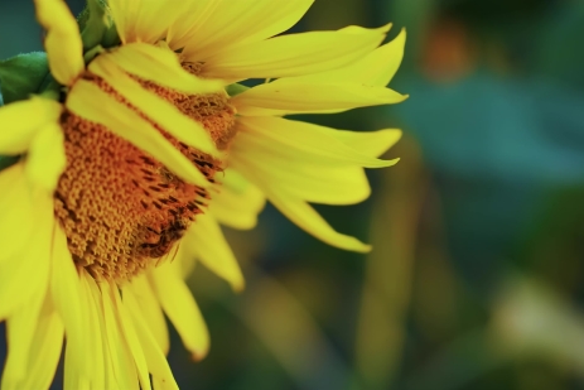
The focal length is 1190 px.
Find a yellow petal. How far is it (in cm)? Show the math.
Position in the image: (290, 56)
Edge pixels: (202, 68), (382, 38)
Size in pixels = sqrt((382 - 202)**2 + (68 - 38)**2) = 182 px
Physical size ~ 7.3 cm
Distance = focal length * physical size / size in pixels = 1190 * 7.3 / 182 = 47.7 cm
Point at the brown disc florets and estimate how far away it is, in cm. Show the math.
Position in the image: (133, 187)
Edge pixels: (75, 260), (213, 94)
Size in pixels = sqrt((213 - 75)**2 + (260 - 94)**2) = 216 px
Physical size ~ 8.9 cm
Distance = focal length * physical size / size in pixels = 1190 * 8.9 / 216 = 49.0 cm
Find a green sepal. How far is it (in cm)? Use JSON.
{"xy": [19, 75], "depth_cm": 45.3}
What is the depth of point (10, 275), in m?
0.43
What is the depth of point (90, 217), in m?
0.48
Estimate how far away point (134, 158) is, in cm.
47.6
